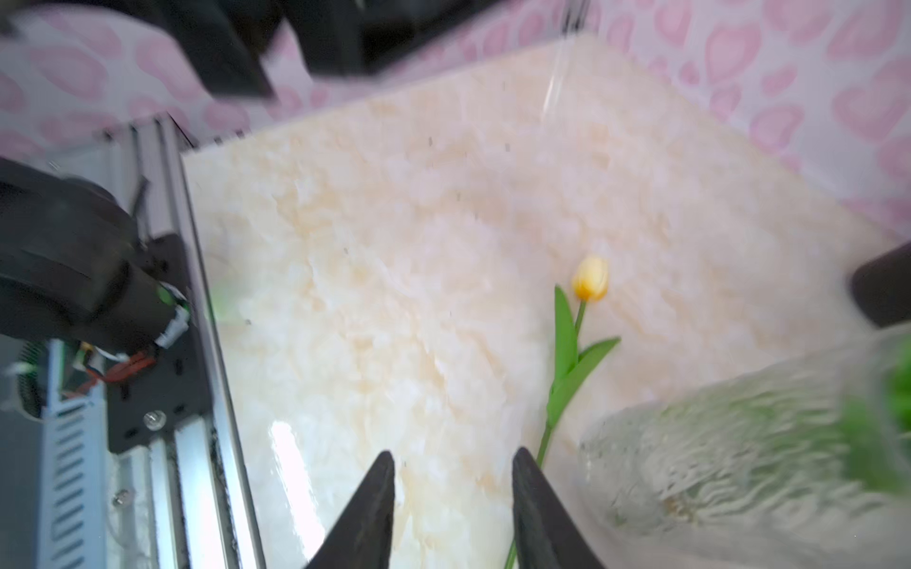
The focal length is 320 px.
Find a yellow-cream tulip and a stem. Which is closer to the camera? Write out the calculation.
Yellow-cream tulip: pixel (590, 281), depth: about 30.4 cm
Stem: pixel (548, 429), depth: about 26.4 cm
Depths: 26.4 < 30.4
Closer: stem
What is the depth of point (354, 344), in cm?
29.7
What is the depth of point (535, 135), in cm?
44.7
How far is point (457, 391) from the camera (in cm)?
27.9
